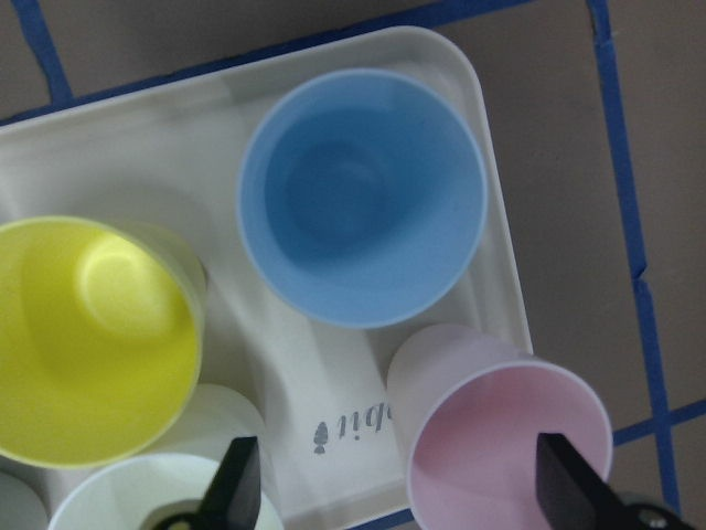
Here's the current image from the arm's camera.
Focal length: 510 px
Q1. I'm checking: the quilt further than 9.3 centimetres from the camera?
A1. Not in frame.

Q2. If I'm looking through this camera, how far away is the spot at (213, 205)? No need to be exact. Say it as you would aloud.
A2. Twenty-two centimetres.

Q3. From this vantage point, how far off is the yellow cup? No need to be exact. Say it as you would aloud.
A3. Twenty-one centimetres.

